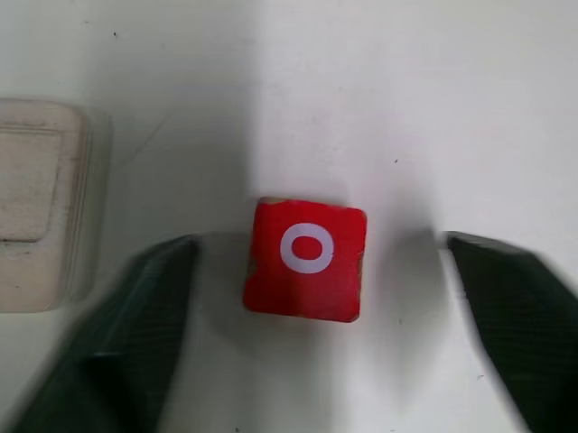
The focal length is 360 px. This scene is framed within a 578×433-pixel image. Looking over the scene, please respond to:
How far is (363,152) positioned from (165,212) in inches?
2.47

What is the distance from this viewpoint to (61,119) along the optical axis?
3.97 inches

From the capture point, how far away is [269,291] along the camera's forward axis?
0.091m

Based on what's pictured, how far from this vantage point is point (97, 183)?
3.94 inches

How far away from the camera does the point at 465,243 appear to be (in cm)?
8.8

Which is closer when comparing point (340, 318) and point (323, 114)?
point (340, 318)

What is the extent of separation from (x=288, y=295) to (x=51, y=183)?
71 millimetres

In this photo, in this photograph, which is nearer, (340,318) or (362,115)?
(340,318)

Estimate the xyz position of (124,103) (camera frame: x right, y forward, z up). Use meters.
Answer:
(-0.048, 0.107, 0.034)

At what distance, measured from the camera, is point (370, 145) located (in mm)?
112

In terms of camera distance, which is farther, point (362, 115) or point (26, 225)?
point (362, 115)

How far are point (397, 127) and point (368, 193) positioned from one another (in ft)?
0.080

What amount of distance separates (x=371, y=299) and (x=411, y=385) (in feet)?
0.089

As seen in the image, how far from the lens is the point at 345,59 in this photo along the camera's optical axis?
4.61 inches

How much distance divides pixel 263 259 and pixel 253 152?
35 millimetres

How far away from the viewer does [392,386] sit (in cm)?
10.1

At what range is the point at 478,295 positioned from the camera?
3.34 inches

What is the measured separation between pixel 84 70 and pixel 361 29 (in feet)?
0.295

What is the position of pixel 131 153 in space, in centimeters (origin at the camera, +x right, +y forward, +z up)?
(-4.5, 10.5, 1.8)

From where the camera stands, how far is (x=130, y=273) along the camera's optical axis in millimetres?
70

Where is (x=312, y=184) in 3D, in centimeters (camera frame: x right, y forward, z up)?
(0.9, 10.9, 1.0)
